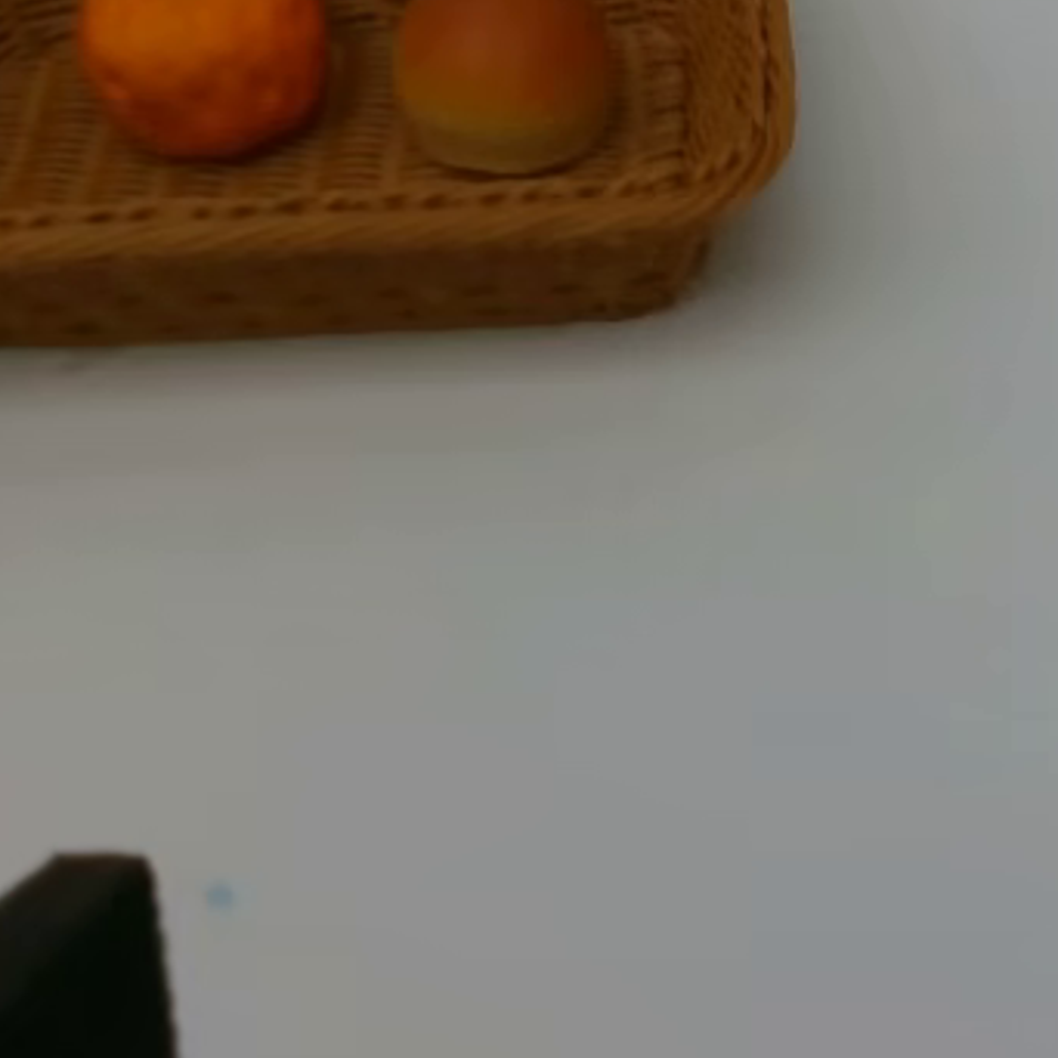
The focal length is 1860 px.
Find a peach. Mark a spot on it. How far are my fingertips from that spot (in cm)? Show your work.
Where the fingertips would meet: at (821, 936), depth ≈ 12.0 cm
Peach: at (508, 66), depth ≈ 54.4 cm
Ahead = object depth - fingertip depth = 54.4 - 12.0 = 42.4 cm
Right of the fingertips ≈ -7.4 cm
Down from the fingertips ≈ -14.5 cm
Straight-line distance = sqrt(ahead^2 + right^2 + down^2) = sqrt(42.4^2 + (-7.4)^2 + (-14.5)^2) = 45.4 cm
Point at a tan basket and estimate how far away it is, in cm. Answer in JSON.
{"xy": [759, 13], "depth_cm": 54.1}
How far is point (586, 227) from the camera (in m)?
0.484
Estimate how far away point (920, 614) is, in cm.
47.0
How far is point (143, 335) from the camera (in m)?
0.549
